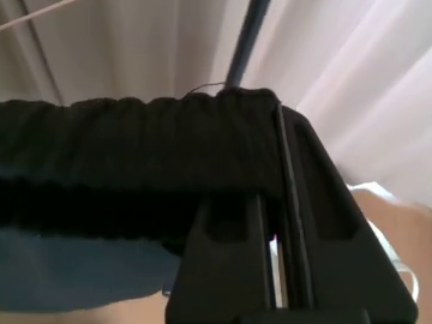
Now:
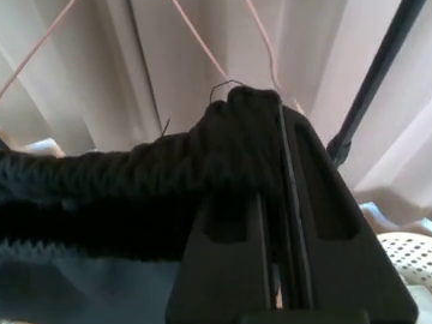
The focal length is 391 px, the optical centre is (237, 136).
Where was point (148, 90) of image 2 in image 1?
[37, 43]
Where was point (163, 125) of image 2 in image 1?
[56, 82]
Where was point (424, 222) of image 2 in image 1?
hidden
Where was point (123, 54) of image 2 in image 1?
[2, 1]
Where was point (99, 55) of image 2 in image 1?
out of view
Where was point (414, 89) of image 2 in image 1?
[311, 53]
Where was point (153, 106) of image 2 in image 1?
[45, 61]
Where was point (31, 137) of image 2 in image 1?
out of view
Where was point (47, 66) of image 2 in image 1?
out of view
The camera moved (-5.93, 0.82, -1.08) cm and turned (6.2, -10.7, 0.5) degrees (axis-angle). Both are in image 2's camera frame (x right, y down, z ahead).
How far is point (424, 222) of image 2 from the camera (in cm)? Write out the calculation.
In image 1: hidden, so can't triangulate
Depth by eye ≈ 135.9 cm
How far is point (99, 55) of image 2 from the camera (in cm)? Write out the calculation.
In image 1: out of view, so can't triangulate
Depth by eye ≈ 90.2 cm
